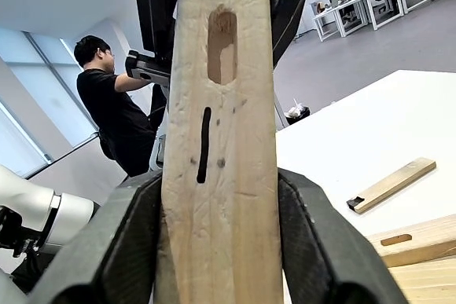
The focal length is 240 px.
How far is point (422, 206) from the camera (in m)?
0.309
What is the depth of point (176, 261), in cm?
7.4
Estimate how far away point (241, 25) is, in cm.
8.6
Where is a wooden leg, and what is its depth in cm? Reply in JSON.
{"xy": [218, 287], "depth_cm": 7.1}
